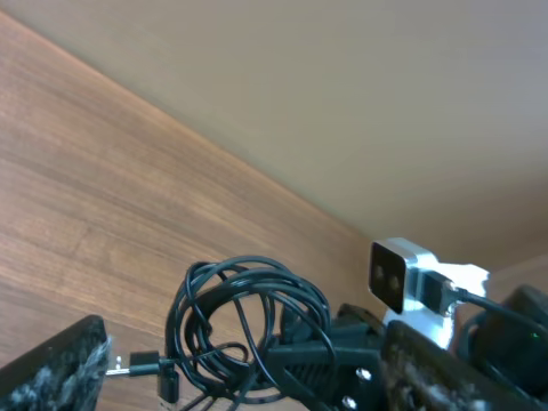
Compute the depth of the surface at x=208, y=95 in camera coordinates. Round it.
63 cm
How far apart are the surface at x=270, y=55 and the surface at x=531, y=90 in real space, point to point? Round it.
43 cm
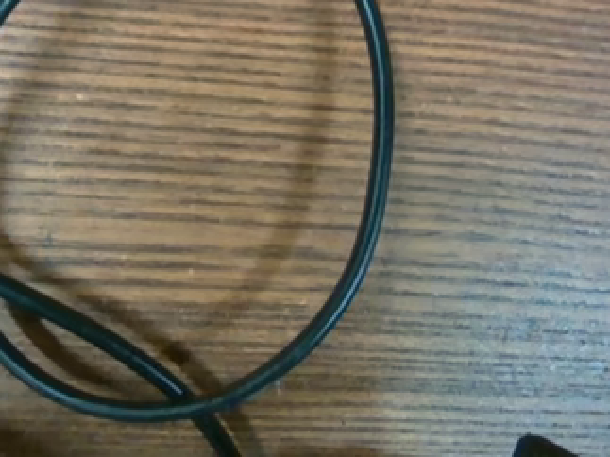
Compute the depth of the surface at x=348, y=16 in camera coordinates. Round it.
12 cm
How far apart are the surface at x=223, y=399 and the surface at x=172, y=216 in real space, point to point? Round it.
3 cm
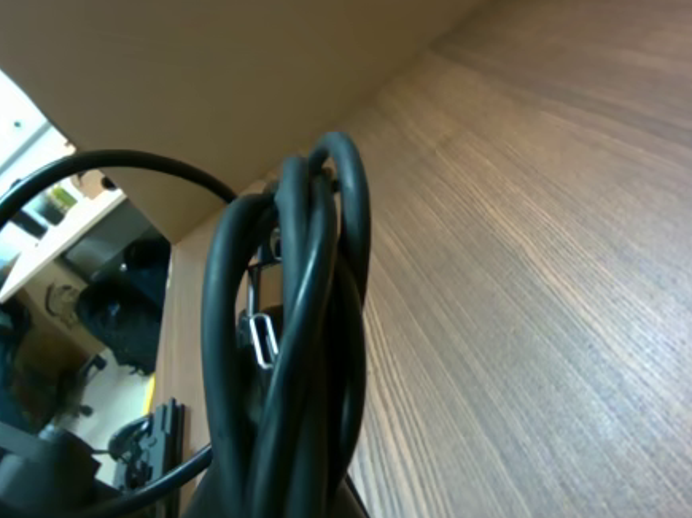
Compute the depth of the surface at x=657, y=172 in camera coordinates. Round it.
39 cm
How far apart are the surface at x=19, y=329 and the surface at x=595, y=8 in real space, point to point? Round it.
248 cm
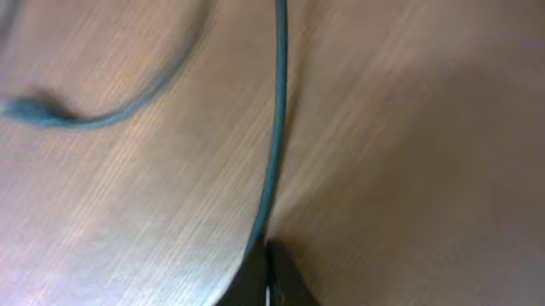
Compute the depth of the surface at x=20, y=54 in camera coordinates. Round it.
13 cm
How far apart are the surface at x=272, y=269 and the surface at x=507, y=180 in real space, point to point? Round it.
7 cm
